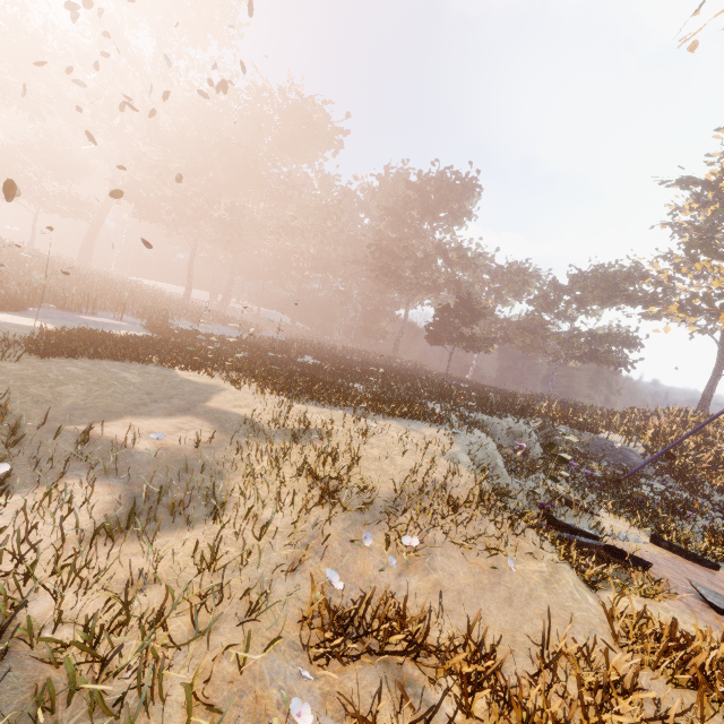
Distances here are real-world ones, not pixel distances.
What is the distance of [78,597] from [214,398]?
21.2 ft

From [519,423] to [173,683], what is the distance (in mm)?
16308

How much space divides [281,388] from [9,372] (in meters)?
5.90

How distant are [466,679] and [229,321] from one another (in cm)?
4317

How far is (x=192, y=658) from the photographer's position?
9.19 feet

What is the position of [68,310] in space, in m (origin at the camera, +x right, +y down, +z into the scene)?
(-16.52, -2.90, 20.38)

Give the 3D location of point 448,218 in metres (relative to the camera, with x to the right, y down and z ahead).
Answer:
(11.72, -19.38, 49.03)

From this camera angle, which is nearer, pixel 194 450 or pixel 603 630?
pixel 603 630

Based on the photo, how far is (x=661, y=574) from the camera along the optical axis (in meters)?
7.06

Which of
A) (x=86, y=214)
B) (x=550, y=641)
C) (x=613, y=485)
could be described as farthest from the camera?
(x=86, y=214)

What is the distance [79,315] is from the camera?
19.5 metres

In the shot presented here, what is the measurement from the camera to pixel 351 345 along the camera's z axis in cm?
7188

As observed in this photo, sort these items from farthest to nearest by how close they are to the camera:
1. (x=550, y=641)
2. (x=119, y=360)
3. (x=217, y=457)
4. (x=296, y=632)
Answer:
1. (x=119, y=360)
2. (x=217, y=457)
3. (x=550, y=641)
4. (x=296, y=632)

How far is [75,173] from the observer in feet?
136

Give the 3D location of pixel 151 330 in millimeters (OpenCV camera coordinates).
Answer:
(-11155, -1645, 19141)

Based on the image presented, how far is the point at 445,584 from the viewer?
4742 mm

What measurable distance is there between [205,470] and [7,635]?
3.44 metres

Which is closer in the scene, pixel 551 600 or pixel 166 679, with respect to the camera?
pixel 166 679

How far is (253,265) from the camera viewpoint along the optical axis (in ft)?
261

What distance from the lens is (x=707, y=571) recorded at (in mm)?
7660

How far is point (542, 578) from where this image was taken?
530cm

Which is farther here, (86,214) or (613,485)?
(86,214)

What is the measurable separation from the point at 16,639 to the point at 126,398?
238 inches
